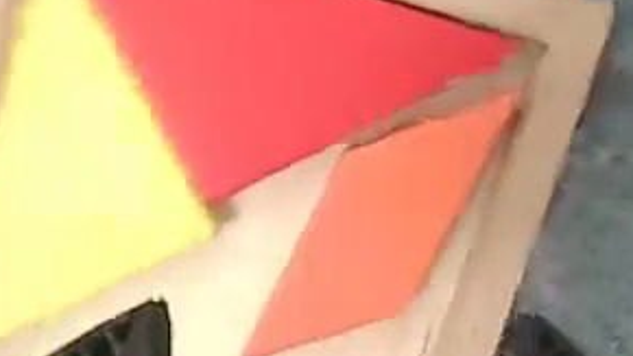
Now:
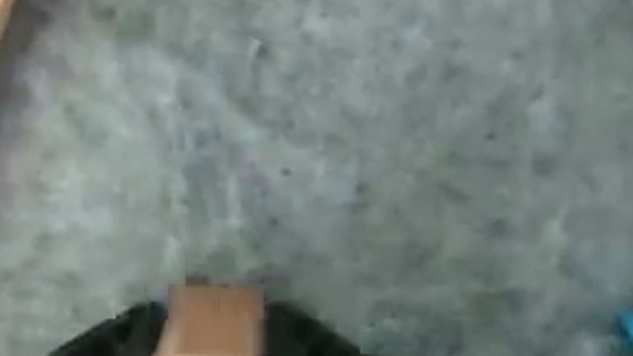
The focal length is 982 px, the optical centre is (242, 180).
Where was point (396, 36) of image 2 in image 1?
out of view
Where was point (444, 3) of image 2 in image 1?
out of view
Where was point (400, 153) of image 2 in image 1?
out of view
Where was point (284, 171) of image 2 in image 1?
out of view
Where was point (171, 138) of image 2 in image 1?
out of view
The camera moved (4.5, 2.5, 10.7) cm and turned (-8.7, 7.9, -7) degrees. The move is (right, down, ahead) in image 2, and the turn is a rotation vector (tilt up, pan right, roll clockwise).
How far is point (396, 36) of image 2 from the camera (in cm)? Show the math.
Match in image 1: out of view, so can't triangulate
Estimated depth ≈ 11.0 cm
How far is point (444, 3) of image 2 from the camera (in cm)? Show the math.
Match in image 1: out of view, so can't triangulate
Estimated depth ≈ 10.9 cm
